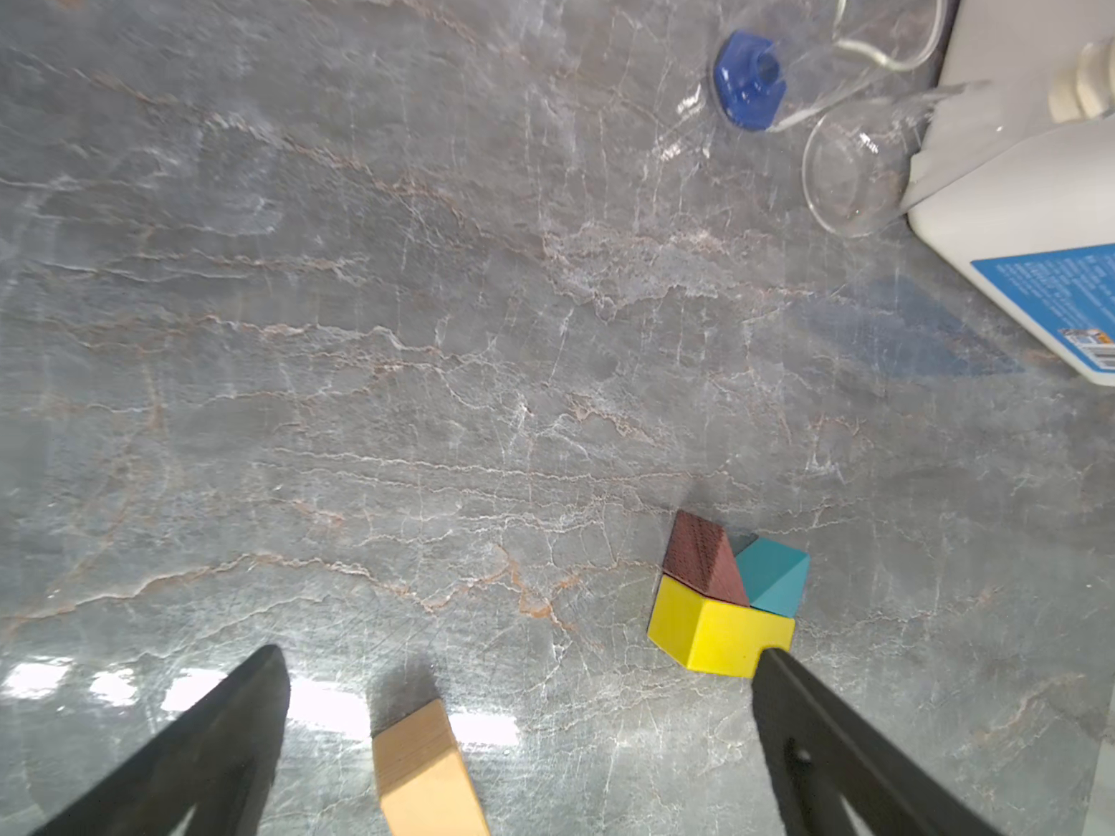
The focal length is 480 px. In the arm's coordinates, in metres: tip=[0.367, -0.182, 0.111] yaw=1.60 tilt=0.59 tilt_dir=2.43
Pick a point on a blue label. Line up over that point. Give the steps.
Blue label: at (1080, 296)
Going straight down, the gripper lands at: (408, 531)
Gap right in the picture ~ 0.381 m
Gap up in the picture ~ 0.098 m
Picture right, in the arm's axes = (cos(yaw), sin(yaw)) = (cos(1.60), sin(1.60)) = (-0.029, 1.000)
Picture up, in the arm's axes = (-sin(yaw), cos(yaw)) = (-1.000, -0.029)
Move = gap right * picture right + gap up * picture up = 0.381 * (-0.029, 1.000) + 0.098 * (-1.000, -0.029) = (-0.109, 0.378) m
New position = tip + move = (0.367, -0.182) + (-0.109, 0.378) = (0.258, 0.196) m
Length of the move = sqrt((-0.109)**2 + 0.378**2) = 0.393 m
Lined up before moving (within 0.02 m)? 0.393 >= 0.02, so no
